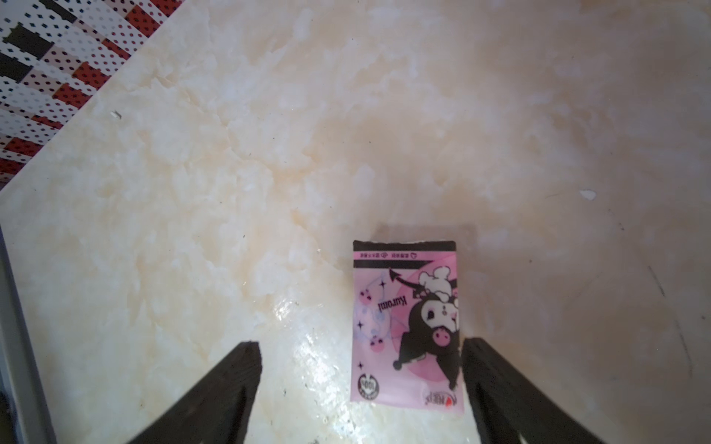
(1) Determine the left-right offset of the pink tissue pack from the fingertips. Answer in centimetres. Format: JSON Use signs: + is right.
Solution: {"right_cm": 2.2}
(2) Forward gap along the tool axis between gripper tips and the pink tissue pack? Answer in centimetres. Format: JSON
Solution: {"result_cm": 2.2}
